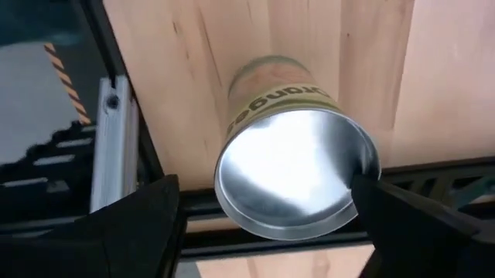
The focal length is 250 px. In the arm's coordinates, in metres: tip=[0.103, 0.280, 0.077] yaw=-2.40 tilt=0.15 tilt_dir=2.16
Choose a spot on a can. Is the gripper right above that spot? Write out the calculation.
Can: at (298, 149)
Spot straight below the gripper: (269, 175)
Gap right in the picture ≈ 0.011 m
Gap up in the picture ≈ 0.013 m
Picture right, in the arm's axes = (cos(yaw), sin(yaw)) = (cos(-2.40), sin(-2.40)) = (-0.737, -0.675)
Picture up, in the arm's axes = (-sin(yaw), cos(yaw)) = (0.675, -0.737)
Move = gap right × picture right + gap up × picture up = 0.011 × (-0.737, -0.675) + 0.013 × (0.675, -0.737) = (0.001, -0.017) m
New position = tip + move = (0.103, 0.280) + (0.001, -0.017) = (0.104, 0.263) m
Length of the move = √(0.001² + (-0.017)²) = 0.017 m
Lined up (within 0.02 m)? 0.017 < 0.02, so yes
